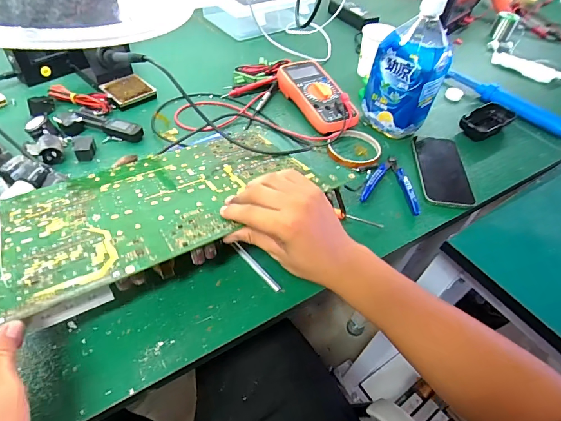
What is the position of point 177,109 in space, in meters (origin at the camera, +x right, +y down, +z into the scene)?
(-0.174, -0.170, 0.598)

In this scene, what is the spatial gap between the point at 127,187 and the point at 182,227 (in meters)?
0.110

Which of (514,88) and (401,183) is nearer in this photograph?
(401,183)

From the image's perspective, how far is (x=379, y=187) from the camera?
523 millimetres

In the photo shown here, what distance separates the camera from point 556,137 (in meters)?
0.665

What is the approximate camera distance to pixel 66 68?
63.5 centimetres

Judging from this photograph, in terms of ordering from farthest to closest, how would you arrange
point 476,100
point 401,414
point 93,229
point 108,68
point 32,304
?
point 476,100 > point 108,68 > point 401,414 > point 93,229 > point 32,304

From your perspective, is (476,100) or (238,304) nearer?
(238,304)

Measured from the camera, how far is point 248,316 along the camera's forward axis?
0.371 metres

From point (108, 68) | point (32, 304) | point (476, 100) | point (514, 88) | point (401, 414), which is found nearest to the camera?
point (32, 304)

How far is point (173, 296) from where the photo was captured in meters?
0.373

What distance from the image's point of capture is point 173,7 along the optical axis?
0.886m

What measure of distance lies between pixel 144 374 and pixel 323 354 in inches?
36.45

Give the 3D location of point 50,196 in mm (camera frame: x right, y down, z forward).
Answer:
(-263, -16, 402)

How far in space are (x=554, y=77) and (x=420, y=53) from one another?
1.695 ft

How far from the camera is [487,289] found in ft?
1.505

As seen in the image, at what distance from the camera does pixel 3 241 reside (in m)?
0.339

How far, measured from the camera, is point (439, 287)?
0.555 m

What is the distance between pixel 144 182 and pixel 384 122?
38.8 centimetres

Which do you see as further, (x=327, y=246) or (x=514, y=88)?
(x=514, y=88)

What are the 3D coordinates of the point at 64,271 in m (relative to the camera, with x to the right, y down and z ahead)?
(-0.190, 0.053, 0.309)

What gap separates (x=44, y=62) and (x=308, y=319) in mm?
986

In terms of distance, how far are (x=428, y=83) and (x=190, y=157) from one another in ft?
1.181
